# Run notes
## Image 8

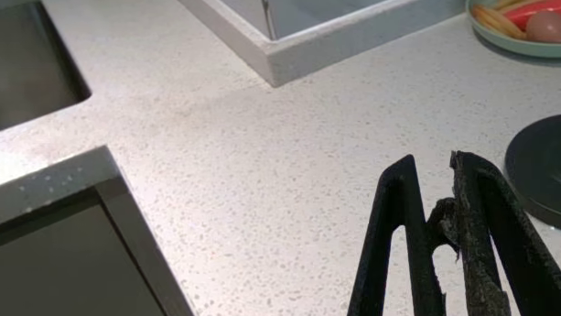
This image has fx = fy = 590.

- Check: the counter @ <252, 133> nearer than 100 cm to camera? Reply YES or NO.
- YES
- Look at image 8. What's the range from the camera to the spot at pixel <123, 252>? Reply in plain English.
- About 71.9 cm from the camera.
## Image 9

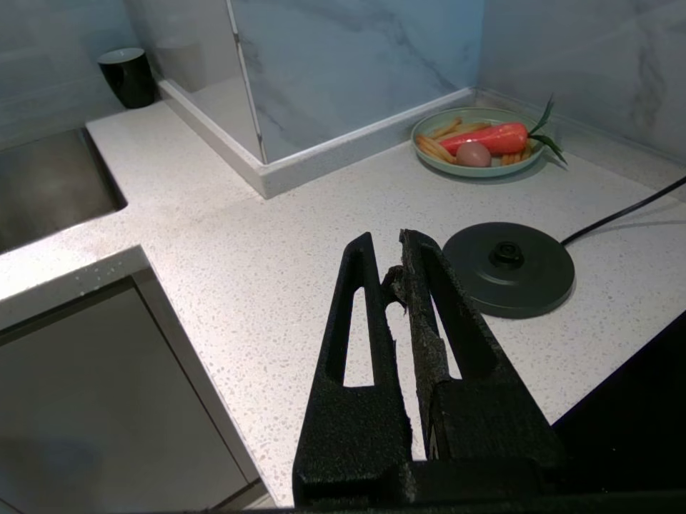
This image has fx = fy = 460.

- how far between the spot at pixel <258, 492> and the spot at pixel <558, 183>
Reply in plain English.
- Estimated: 98.8 cm.
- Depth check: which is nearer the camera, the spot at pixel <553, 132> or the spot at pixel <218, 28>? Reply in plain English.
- Pretty sure it's the spot at pixel <218, 28>.
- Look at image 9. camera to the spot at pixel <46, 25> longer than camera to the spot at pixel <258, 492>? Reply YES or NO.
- NO
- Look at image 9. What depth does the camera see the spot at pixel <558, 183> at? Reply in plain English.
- It's 61.5 cm away.
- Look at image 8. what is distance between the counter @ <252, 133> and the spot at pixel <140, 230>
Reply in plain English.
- That's roughly 20.3 cm.
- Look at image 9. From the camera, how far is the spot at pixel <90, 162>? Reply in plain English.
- 97.9 cm or so.
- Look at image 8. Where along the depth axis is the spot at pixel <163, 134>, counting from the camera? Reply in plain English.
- Somewhere near 61.8 cm.
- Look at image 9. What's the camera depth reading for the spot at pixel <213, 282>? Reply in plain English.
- Roughly 54.0 cm from the viewpoint.
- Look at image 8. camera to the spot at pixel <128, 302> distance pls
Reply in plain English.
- Roughly 75.9 cm from the viewpoint.
